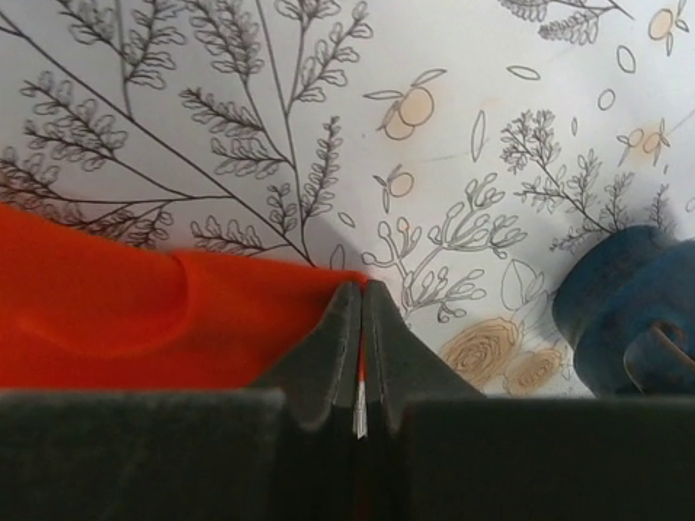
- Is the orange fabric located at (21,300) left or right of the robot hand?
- left
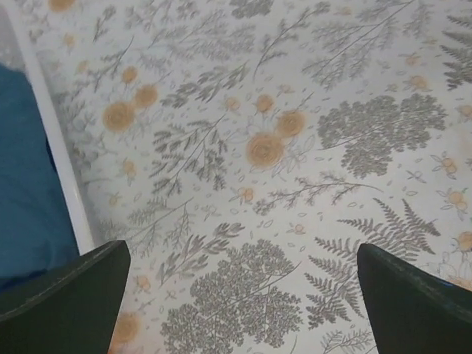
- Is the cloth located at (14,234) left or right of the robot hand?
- left
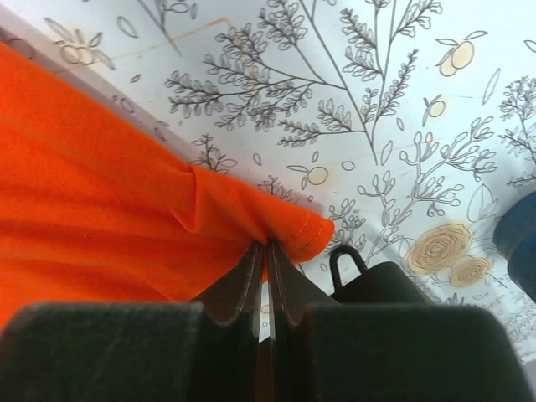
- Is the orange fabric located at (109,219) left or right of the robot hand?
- left
